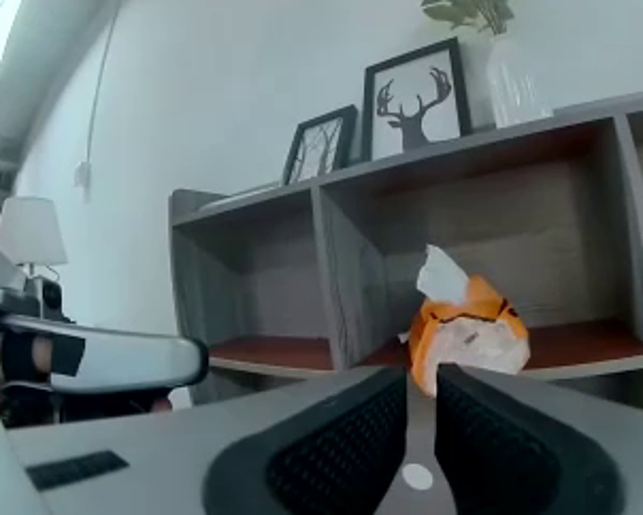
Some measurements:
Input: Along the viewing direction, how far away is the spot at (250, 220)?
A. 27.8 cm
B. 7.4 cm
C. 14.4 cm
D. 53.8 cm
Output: D
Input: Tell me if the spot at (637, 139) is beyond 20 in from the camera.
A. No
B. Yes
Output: A
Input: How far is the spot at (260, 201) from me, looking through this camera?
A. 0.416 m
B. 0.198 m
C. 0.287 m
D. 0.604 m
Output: A
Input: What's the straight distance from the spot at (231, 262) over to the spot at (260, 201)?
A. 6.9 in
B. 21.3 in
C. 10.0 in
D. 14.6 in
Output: C
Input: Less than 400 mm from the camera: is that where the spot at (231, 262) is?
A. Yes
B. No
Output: B
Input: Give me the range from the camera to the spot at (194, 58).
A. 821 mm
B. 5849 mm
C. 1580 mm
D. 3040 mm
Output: A
